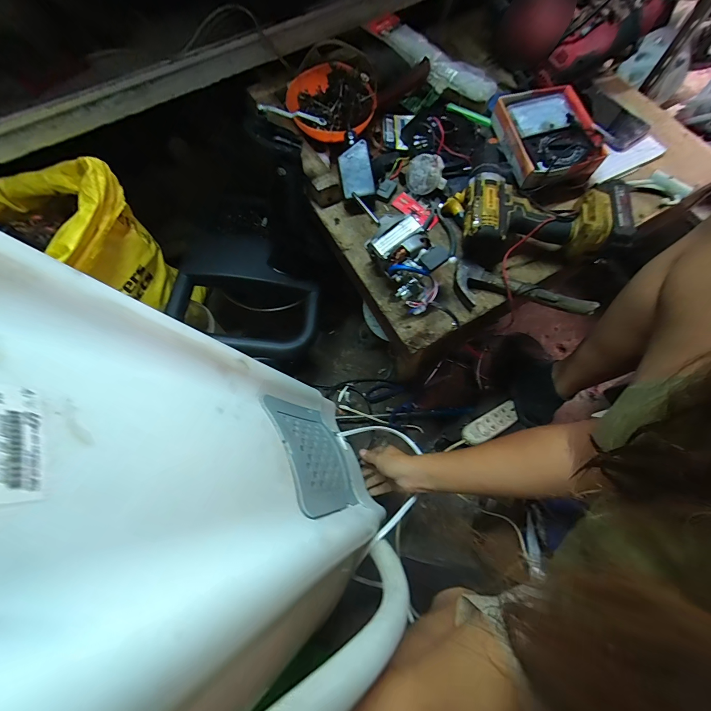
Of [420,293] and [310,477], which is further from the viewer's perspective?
[420,293]

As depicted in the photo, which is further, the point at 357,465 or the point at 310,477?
the point at 357,465

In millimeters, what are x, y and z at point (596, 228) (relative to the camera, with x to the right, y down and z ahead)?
(320, -169, 437)

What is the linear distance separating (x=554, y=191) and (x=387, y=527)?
0.59m

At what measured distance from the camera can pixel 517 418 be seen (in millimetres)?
706

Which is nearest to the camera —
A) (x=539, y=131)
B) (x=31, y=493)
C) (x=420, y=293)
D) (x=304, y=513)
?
(x=31, y=493)

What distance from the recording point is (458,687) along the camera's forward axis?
0.34 metres

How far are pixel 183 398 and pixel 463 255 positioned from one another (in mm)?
447

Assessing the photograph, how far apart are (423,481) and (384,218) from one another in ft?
1.27

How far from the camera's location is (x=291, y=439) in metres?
0.39

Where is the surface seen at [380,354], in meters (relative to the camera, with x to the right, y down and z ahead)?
(0.062, -0.003, 0.828)

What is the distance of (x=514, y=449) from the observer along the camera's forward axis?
411 mm

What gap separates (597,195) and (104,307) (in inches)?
23.12

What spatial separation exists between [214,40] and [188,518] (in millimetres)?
723

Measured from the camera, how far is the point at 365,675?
246 millimetres

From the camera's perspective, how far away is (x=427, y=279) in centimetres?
44.9

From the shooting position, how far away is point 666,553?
201mm

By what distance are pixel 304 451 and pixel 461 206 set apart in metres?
0.45

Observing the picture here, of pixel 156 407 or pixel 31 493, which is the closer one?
pixel 31 493

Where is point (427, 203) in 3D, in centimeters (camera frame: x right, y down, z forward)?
(12.2, -25.5, 55.3)

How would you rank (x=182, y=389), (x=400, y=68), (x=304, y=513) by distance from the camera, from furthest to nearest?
(x=400, y=68) → (x=304, y=513) → (x=182, y=389)

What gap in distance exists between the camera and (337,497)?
45.5cm

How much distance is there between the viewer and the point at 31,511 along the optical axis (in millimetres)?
136
